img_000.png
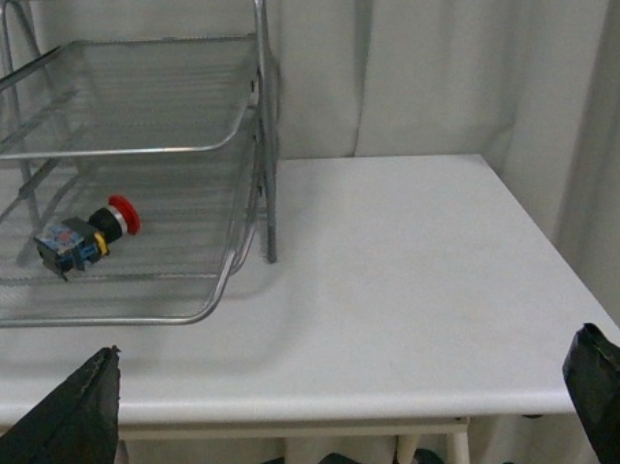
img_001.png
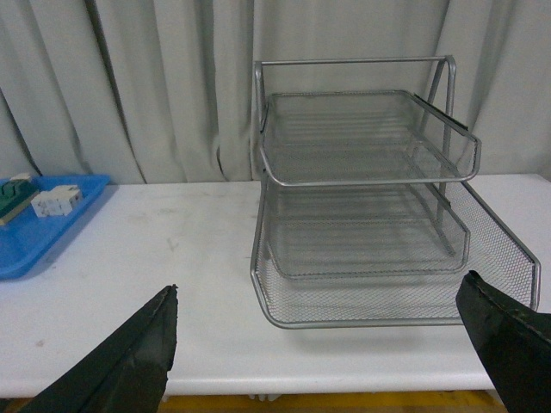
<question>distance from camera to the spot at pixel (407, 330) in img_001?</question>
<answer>40.5 centimetres</answer>
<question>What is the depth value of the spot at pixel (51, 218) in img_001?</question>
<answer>65.4 centimetres</answer>
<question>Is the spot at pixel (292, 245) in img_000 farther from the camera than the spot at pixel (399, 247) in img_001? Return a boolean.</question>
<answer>true</answer>
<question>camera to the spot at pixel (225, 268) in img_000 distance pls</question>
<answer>40.2 centimetres</answer>
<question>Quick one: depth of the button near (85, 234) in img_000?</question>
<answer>41.9 centimetres</answer>
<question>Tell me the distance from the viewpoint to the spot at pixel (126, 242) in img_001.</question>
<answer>59.0 centimetres</answer>
